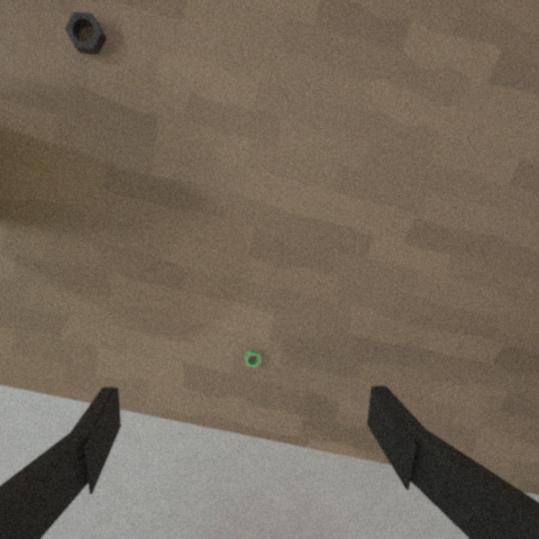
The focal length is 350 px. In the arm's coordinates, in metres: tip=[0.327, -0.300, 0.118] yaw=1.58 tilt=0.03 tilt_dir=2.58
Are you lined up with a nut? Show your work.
Nut: at (253, 363)
Where the gripper would land: (236, 338)
Error right in the image ≈ 0.011 m
Error up in the image ≈ -0.016 m
Image right, in the arm's axes = (cos(yaw), sin(yaw)) = (cos(1.58), sin(1.58)) = (-0.009, 1.000)
Image up, in the arm's axes = (-sin(yaw), cos(yaw)) = (-1.000, -0.009)
Move = error right * image right + error up * image up = 0.011 * (-0.009, 1.000) + (-0.016) * (-1.000, -0.009) = (0.016, 0.011) m
New position = tip + move = (0.327, -0.300) + (0.016, 0.011) = (0.343, -0.289) m
Distance to move = sqrt(0.016^2 + 0.011^2) = 0.019 m
Lined up (within 0.02 m)? 0.019 < 0.02, so yes
